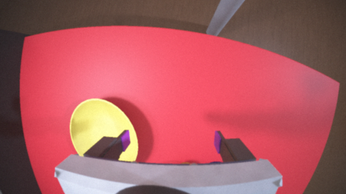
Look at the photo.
For the fingertips to be even with the bowl near (x=99, y=125), the arm must advance 129 mm.
In the left-right direction, the bowl near (x=99, y=125) is displaced from the claw by 163 mm to the left.
